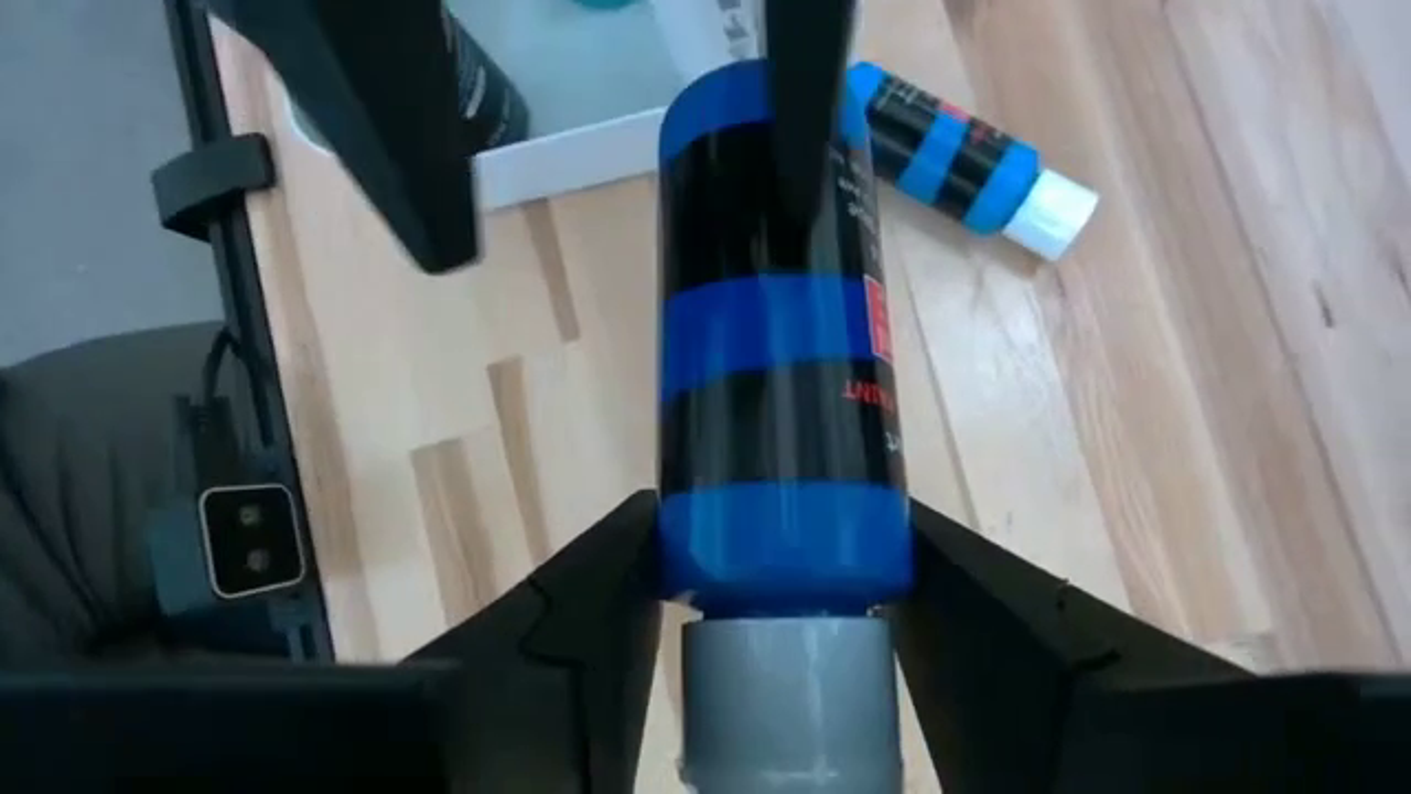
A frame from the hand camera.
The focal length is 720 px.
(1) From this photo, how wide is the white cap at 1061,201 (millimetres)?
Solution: 22 mm
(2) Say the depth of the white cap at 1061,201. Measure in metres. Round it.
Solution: 0.25 m
